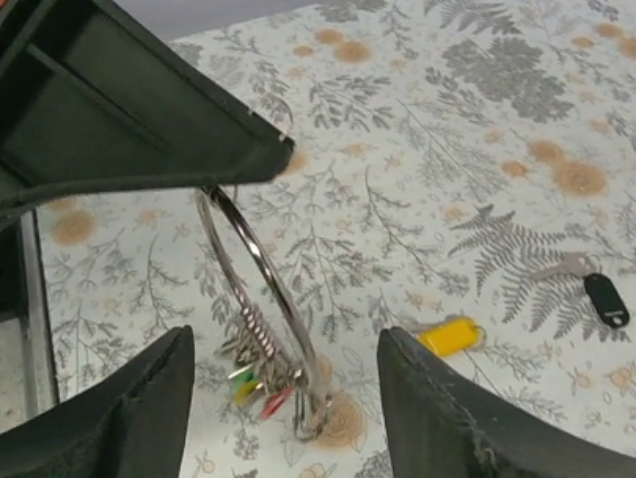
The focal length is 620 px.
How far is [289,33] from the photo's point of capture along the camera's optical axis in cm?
71.6

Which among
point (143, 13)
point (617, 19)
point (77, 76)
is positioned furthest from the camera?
point (143, 13)

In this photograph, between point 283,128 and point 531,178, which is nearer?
point 531,178

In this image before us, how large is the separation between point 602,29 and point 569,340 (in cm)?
41.4

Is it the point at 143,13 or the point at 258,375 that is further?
the point at 143,13

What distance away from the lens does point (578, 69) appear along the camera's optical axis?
655mm

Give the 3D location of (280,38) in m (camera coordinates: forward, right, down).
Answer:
(0.710, -0.044, -0.228)

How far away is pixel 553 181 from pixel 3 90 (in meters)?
0.487

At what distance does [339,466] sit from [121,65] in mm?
305

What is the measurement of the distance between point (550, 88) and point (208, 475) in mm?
496

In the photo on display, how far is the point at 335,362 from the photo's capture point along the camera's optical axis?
0.446 meters

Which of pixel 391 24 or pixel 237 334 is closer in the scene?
pixel 237 334

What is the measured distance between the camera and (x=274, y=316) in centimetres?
47.3

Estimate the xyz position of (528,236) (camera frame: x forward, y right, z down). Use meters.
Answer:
(0.515, 0.173, -0.002)

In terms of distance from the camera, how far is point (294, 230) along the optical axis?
527 mm

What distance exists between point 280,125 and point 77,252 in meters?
0.230

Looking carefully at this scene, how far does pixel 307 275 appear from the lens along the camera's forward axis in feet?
1.629

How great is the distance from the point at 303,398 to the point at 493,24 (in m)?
0.500

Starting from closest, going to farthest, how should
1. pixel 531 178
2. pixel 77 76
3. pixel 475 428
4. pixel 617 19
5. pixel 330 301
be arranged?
pixel 475 428 → pixel 77 76 → pixel 330 301 → pixel 531 178 → pixel 617 19

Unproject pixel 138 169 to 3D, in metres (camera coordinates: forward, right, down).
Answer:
(0.184, -0.054, -0.021)

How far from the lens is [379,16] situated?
731 mm

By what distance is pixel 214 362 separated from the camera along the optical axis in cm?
44.8

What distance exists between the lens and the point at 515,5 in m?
0.736
